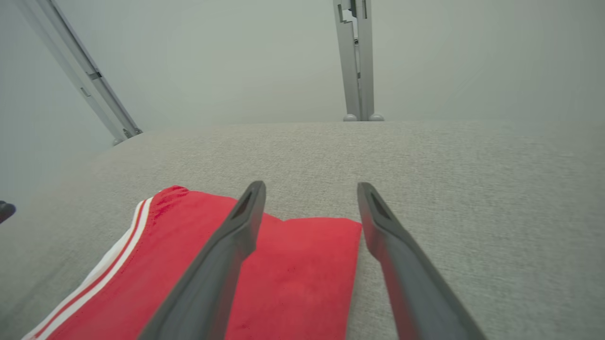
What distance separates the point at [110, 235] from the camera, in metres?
0.255 m
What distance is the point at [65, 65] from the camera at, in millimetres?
710 mm
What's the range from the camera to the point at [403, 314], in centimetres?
6.2 cm
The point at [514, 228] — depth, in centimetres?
16.2 cm
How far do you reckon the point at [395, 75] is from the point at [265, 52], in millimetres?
333 mm
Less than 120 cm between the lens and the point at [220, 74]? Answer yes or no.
yes
